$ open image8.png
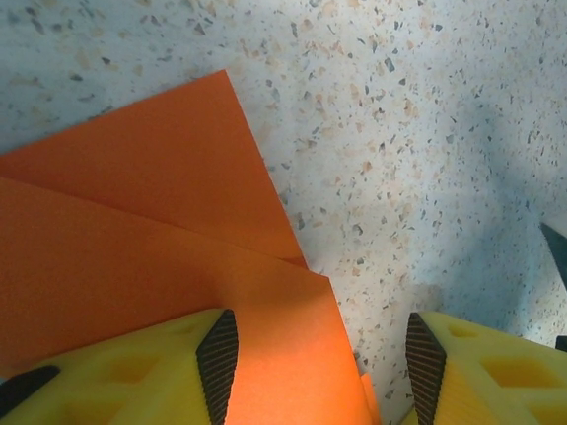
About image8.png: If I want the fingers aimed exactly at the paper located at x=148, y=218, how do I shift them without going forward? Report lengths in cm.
left 3.5cm, up 3.2cm
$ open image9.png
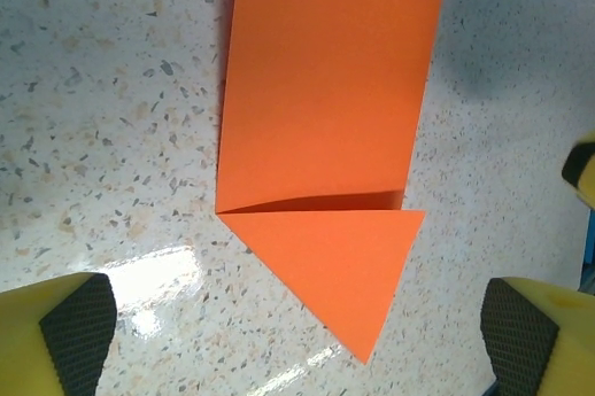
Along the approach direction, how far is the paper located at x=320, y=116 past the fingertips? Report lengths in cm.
approximately 8.7cm
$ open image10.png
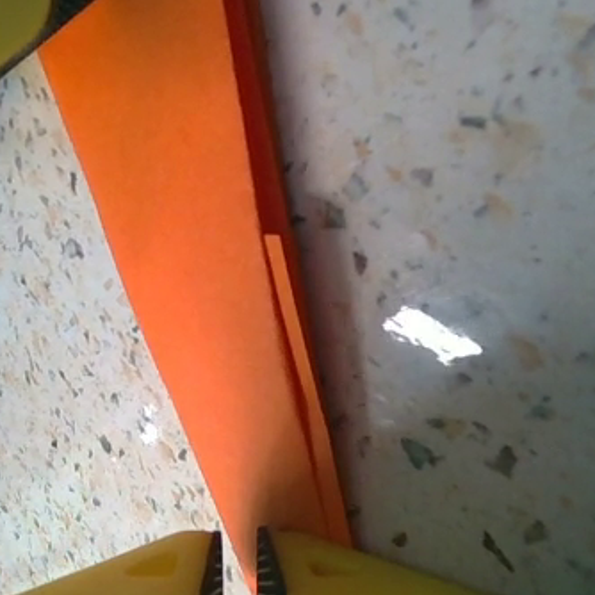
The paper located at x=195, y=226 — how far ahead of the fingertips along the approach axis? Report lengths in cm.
approximately 1.8cm
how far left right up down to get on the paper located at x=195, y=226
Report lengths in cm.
left 0.6cm, up 4.1cm
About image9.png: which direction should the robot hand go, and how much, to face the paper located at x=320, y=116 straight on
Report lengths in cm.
right 0.8cm, up 0.1cm
